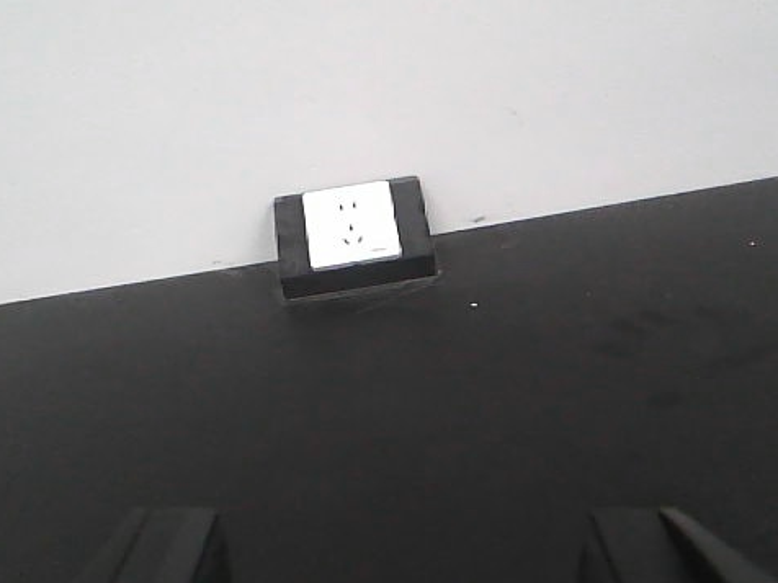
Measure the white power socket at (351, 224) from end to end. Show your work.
Real size: about 8.5 cm
Edges: (306, 232), (395, 217)
Size in pixels = sqrt((395 - 306)^2 + (232 - 217)^2) = 90 px
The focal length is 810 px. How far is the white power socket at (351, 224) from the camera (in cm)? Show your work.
Distance = focal length * real size / size in pixels = 810 * 8.5 / 90 = 76.5 cm
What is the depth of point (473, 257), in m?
0.778
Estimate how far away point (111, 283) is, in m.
0.826
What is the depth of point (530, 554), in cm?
47.1
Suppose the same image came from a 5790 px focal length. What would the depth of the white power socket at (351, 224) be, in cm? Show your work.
Distance = focal length * real size / size in pixels = 5790 * 8.5 / 90 = 546.8 cm
